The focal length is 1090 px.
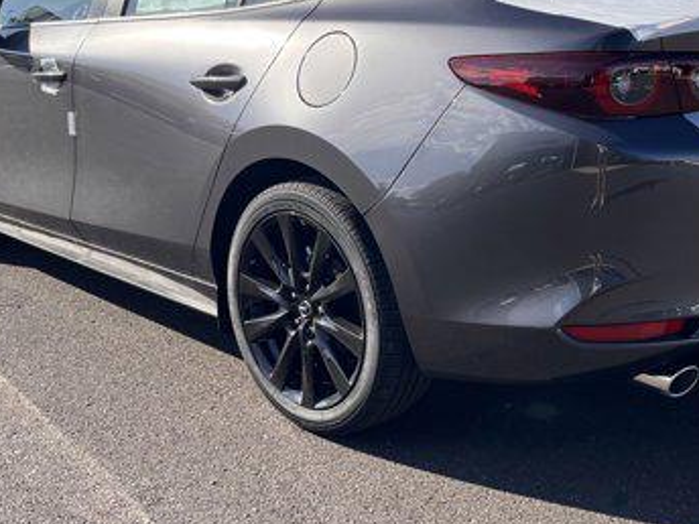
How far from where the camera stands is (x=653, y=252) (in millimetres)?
2537

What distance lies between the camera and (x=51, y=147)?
4140mm

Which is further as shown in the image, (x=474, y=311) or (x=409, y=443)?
(x=409, y=443)

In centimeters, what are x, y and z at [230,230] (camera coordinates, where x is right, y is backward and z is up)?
(-37, -348, 10)

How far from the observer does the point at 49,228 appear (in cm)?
434

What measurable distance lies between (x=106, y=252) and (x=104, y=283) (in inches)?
32.8

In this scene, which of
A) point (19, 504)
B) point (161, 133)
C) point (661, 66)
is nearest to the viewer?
point (661, 66)

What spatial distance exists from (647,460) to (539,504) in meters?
0.40

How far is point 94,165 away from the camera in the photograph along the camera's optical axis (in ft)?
12.8

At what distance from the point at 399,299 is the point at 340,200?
1.08ft

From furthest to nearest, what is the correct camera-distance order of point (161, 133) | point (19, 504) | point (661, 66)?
point (161, 133), point (19, 504), point (661, 66)

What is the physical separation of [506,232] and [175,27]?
152cm

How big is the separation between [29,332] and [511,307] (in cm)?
225

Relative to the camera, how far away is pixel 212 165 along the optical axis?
132 inches

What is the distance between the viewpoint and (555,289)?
261 centimetres

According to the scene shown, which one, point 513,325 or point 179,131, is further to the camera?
point 179,131

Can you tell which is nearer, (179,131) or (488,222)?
(488,222)

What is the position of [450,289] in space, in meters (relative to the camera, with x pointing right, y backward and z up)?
(0.25, -2.76, -0.07)

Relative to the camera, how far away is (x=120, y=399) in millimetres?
3605

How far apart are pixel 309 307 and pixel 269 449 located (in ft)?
1.42

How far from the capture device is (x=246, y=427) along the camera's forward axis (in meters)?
3.38

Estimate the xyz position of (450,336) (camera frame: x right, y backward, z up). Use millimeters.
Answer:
(260, -2812, -191)

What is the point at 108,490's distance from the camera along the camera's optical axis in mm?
3025
